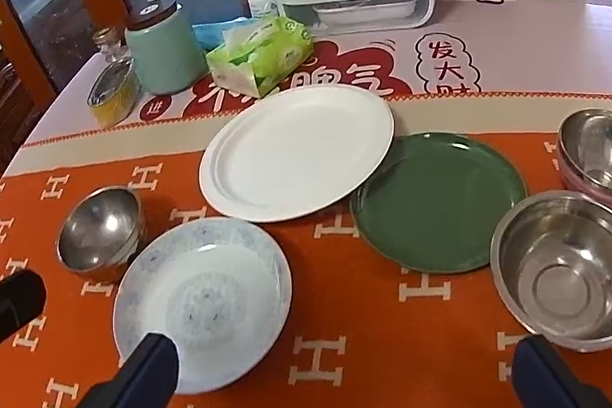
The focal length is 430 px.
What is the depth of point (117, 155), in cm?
55.4
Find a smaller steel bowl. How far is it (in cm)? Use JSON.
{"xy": [102, 230], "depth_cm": 42.3}
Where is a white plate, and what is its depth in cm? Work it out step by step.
Pixel: (302, 148)
Edge pixels: (201, 187), (392, 117)
Apparent span = sqrt((392 - 201)^2 + (187 - 117)^2) = 203 px
Actual span ≈ 22.5 cm
Distance from the camera = focal length * actual span / apparent span = 430 * 22.5 / 203 = 47.7 cm
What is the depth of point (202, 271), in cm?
40.6
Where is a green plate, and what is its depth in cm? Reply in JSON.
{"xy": [432, 208], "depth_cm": 42.0}
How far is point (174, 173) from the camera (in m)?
0.511
